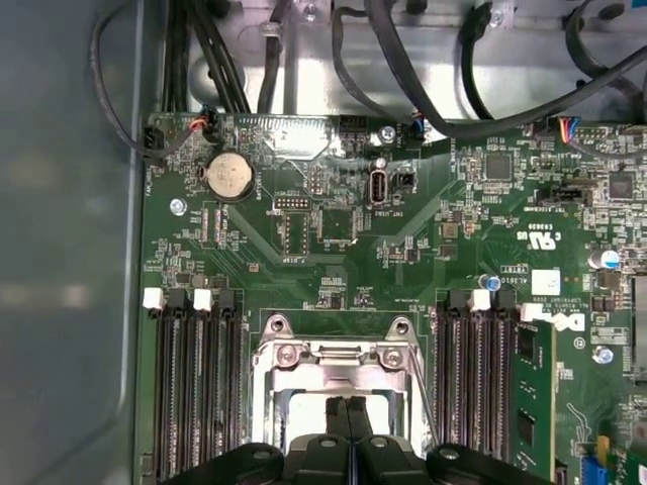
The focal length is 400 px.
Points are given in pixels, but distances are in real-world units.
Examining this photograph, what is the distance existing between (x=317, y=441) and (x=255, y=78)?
0.560ft

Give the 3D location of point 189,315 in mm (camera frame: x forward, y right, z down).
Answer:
(174, -58, 29)

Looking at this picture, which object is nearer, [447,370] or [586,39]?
[447,370]

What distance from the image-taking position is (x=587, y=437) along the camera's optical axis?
0.594 ft

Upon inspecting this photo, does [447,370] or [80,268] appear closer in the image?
[80,268]

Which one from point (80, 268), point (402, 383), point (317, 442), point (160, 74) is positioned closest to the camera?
point (317, 442)

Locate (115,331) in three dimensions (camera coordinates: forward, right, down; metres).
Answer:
(0.166, -0.086, 0.035)

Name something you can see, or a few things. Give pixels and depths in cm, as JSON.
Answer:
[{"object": "memory stick", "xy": [535, 395], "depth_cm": 15.8}, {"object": "cpu", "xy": [304, 416], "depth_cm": 16.9}, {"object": "green motherboard", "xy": [404, 254], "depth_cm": 18.3}]

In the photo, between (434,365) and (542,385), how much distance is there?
4.3cm

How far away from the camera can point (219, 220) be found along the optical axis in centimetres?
18.2

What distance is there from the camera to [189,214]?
18.2cm

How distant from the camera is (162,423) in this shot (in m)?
0.176

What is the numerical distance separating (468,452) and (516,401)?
0.278ft

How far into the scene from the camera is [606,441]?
0.562 ft

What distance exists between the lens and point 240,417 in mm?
177

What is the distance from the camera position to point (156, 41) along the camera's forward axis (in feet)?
0.637

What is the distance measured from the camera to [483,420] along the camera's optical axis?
0.177m

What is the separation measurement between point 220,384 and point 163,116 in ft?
0.409
